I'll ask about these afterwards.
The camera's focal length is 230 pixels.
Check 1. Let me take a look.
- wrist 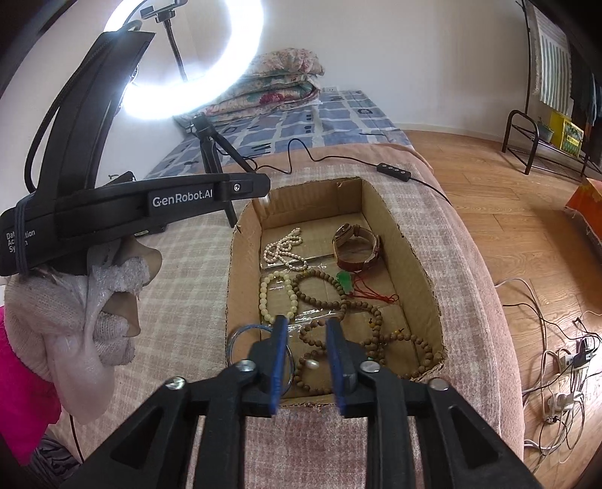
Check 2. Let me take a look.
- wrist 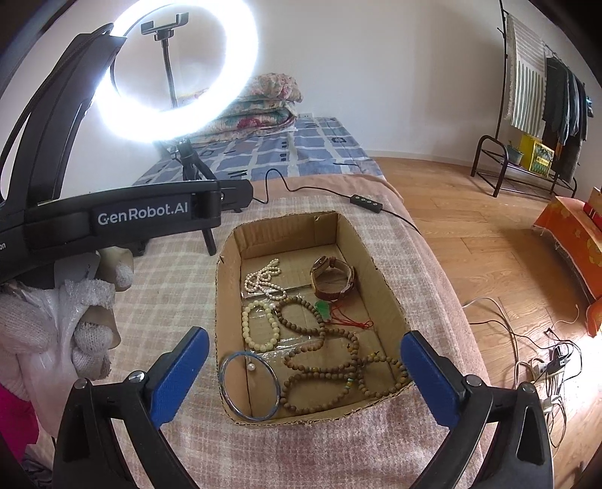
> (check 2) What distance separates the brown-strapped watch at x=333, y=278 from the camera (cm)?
31.7 cm
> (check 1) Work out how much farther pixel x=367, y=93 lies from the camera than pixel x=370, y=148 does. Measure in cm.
72.1 cm
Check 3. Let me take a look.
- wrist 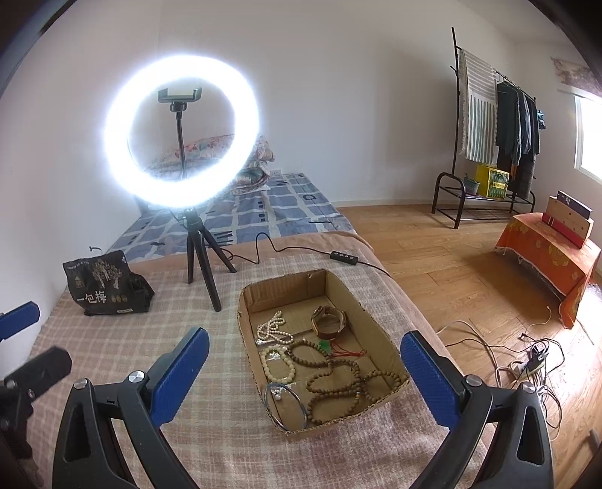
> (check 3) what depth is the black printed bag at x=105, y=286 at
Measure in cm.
37.7 cm
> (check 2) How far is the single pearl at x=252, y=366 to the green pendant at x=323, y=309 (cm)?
11.0 cm
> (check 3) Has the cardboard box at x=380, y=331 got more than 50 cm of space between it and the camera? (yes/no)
no
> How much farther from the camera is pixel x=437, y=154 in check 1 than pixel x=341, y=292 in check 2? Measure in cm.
80.4 cm
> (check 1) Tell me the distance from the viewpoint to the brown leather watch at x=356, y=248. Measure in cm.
29.0 cm
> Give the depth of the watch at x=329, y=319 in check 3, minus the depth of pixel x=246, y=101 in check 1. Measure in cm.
-50.8 cm
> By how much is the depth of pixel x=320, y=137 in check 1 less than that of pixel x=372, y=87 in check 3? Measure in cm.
71.8 cm
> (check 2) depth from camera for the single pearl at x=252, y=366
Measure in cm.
23.0 cm
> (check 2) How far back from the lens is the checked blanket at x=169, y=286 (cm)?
33.3 cm
